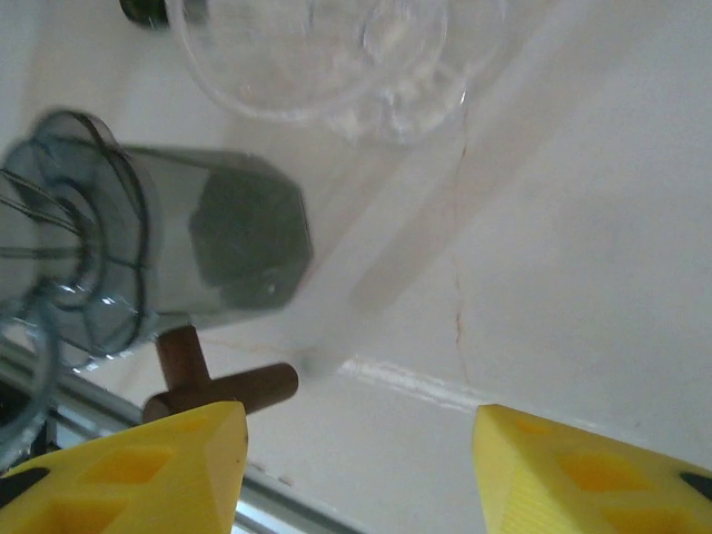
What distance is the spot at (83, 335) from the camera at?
155 mm

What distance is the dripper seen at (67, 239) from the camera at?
154 mm

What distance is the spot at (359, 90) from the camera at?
207 mm

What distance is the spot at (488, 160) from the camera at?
182 mm

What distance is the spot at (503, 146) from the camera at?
179 mm

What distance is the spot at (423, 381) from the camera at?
205 mm

